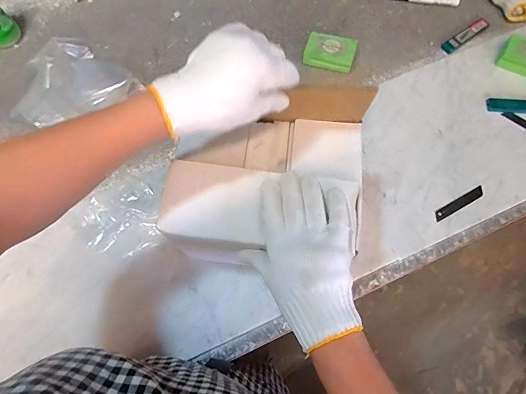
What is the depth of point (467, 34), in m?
0.682
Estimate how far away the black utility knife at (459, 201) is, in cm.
55.9
